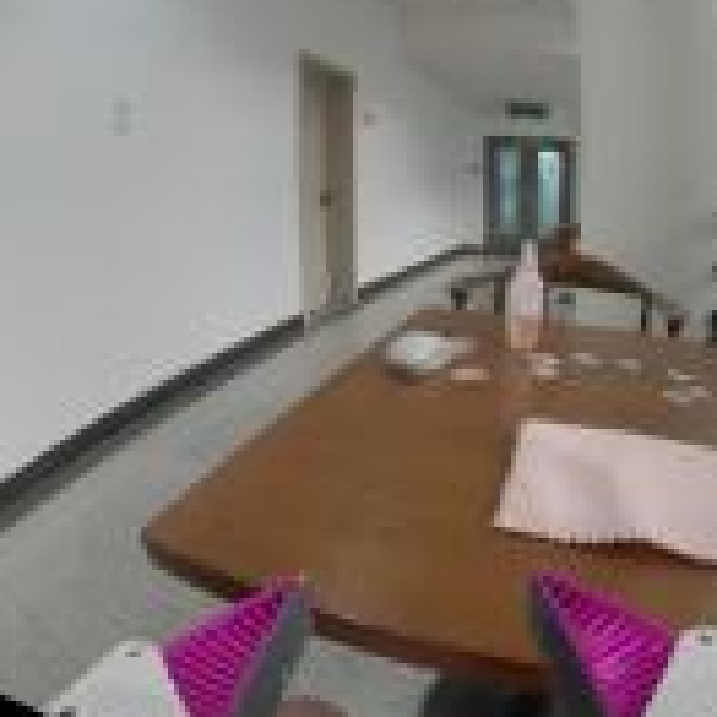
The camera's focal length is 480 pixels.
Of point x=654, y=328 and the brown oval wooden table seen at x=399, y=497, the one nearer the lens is the brown oval wooden table seen at x=399, y=497.
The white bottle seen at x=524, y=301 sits 65cm from the camera.
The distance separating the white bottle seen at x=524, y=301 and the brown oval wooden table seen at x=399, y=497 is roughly 41cm.
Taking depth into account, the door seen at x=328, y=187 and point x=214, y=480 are 405cm apart.
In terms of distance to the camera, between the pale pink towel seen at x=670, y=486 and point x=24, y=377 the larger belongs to point x=24, y=377.
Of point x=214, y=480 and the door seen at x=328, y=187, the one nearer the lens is point x=214, y=480.
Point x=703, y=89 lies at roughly 116cm from the camera.
